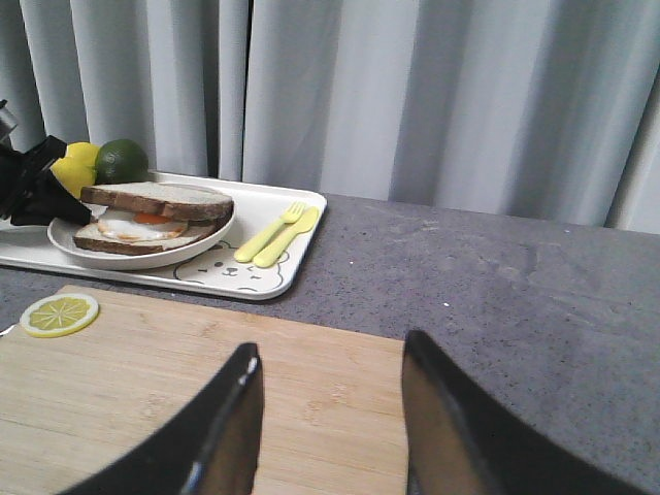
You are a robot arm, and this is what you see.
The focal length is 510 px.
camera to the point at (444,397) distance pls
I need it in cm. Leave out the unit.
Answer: 8.4
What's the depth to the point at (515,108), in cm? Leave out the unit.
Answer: 68.3
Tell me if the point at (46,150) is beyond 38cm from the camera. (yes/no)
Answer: Yes
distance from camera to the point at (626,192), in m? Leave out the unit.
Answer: 0.701
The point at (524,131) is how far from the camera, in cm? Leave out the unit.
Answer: 69.4
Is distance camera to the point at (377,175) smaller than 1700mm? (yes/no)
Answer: Yes
